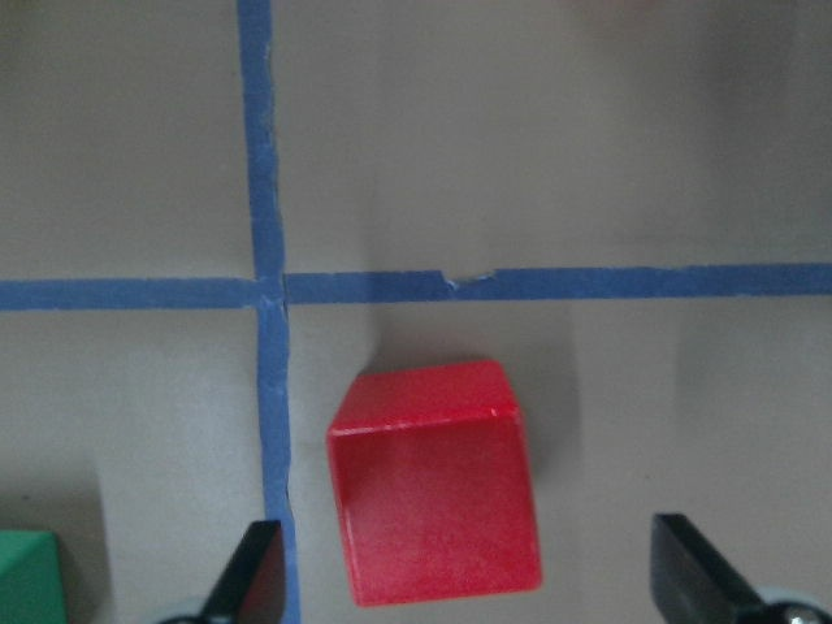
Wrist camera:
- Would pulling the red block @ (429, 462) toward the green block @ (30, 575) mean dragging it to the right in the image?
- no
- Taking horizontal pixel position as a number rising toward the right, does the red block @ (429, 462) score higher than the green block @ (30, 575)?
- yes
